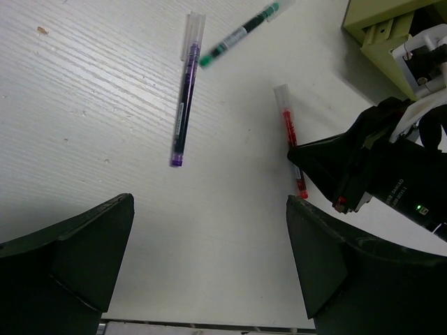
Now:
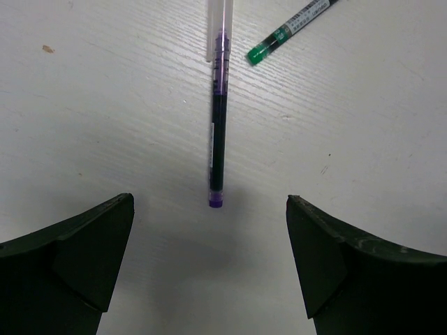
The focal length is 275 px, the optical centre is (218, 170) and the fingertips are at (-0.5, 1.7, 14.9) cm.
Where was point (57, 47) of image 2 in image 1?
[51, 30]
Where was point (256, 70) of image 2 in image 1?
[204, 71]
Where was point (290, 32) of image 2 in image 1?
[226, 47]
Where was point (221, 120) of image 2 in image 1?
[188, 101]
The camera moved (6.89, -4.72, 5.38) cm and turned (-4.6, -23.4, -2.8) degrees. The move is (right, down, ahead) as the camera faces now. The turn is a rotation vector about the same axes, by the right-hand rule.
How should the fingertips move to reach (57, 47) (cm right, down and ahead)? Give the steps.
In image 1: (51, 30)
Lens distortion: small
With the camera's turn undone = (51, 30) rotated by (4.6, 23.4, 2.8) degrees = (183, 18)
Parallax in x = 183 - 57 = 126 px
Pixels from centre = 183 - 218 = -35 px
Depth = (focal length * move right - pixels from centre * move ahead) / parallax = (275 * 6.89 - (-35) * 5.38) / 126 = (1894.75 - (-188.3)) / 126 = 2083.05 / 126 = 16.5 cm
Right of the camera ~ -9.8 cm
Down from the camera ~ -7.5 cm
From the fingertips = (right, down, depth) - fingertips = (-9.8, -7.5, 16.5) - (-0.5, 1.7, 14.9) = (-9.3, -9.2, 1.6) cm
Between the fingers? no
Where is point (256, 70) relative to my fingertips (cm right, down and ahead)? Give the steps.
In image 1: (204, 71)
Lens distortion: small
With the camera's turn undone = (204, 71) rotated by (4.6, 23.4, 2.8) degrees = (329, 39)
Parallax in x = 329 - 256 = 73 px
Pixels from centre = 329 - 218 = 111 px
Depth = (focal length * move right - pixels from centre * move ahead) / parallax = (275 * 6.89 - 111 * 5.38) / 73 = (1894.75 - 597.18) / 73 = 1297.57 / 73 = 17.8 cm
Right of the camera = (x - centre x) * depth / focal length = (256 - 218) * 17.8 / 275 = 2.5 cm
Down from the camera = (y - centre y) * depth / focal length = (70 - 170) * 17.8 / 275 = -6.5 cm
From the fingertips = (right, down, depth) - fingertips = (2.5, -6.5, 17.8) - (-0.5, 1.7, 14.9) = (3.0, -8.2, 2.9) cm
Between the fingers? no
